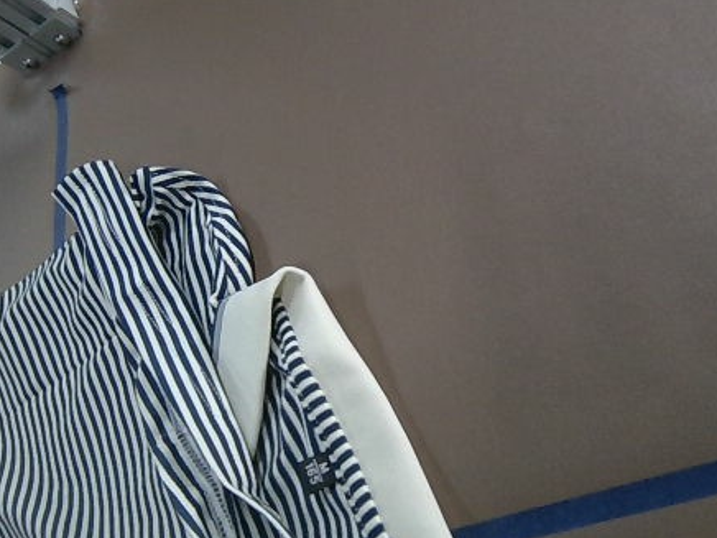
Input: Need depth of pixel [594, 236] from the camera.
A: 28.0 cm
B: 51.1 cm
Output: A
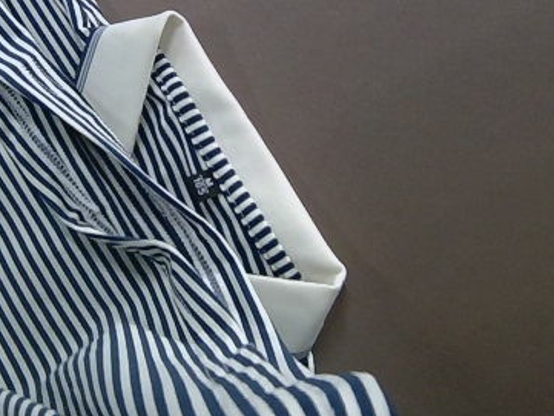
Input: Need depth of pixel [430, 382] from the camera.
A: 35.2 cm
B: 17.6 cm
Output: A
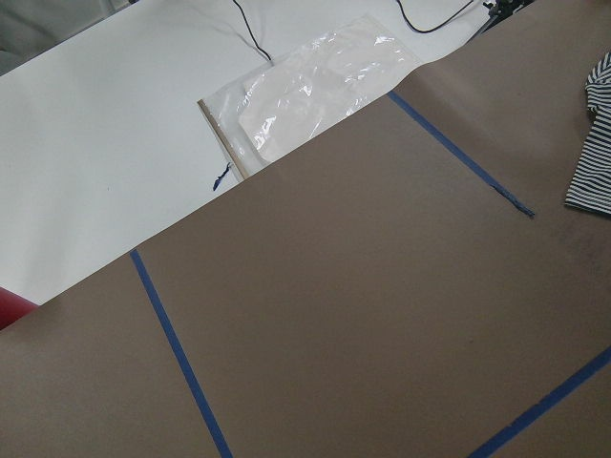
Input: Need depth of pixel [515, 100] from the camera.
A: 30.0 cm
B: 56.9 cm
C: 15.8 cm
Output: B
